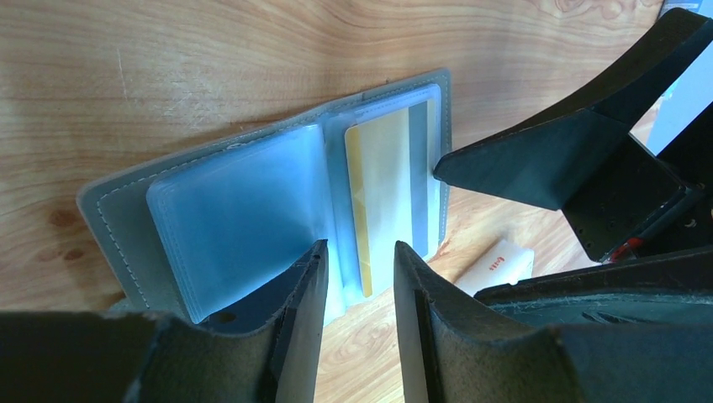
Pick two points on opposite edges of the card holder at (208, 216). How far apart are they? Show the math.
True span ~ 13.5 cm
Opposite edges: (119, 281), (432, 178)
Span in the image = sqrt((432 - 119)**2 + (281 - 178)**2) = 330 px
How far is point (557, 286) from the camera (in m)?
0.105
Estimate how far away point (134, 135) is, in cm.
10.1
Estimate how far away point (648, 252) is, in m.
0.152
